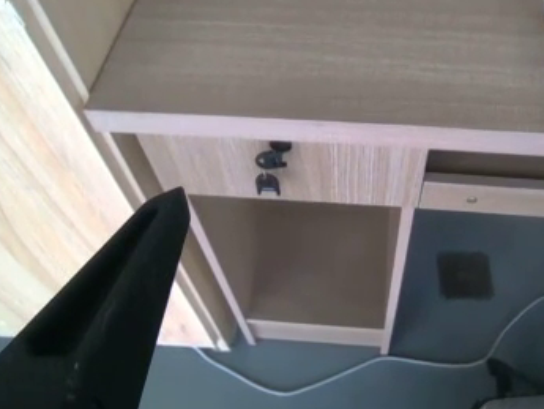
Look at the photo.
Depth comparison of the black handle at (270, 166) and point (139, 187): the farther is point (139, 187).
Of point (522, 226) and point (240, 245), the more distant from the viewpoint is point (522, 226).
The depth of point (445, 256) is 1115 mm.
The z-distance from the camera to point (424, 343) is 1011 mm.
The direct distance between point (445, 256) and point (166, 390) works out to 639 mm.
